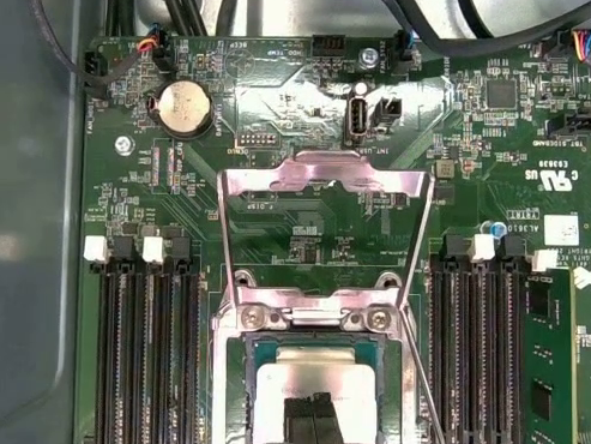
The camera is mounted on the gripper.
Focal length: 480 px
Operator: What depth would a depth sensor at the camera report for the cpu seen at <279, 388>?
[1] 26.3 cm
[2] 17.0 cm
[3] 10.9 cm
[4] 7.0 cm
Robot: 2
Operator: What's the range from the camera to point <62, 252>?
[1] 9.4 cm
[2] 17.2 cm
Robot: 2
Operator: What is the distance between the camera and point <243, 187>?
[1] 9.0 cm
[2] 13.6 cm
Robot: 2
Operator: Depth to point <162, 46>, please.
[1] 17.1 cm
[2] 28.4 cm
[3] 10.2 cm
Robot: 1
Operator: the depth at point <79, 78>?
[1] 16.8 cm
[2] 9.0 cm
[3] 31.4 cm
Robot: 1
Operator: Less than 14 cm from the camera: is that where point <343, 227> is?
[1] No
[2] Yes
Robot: 1
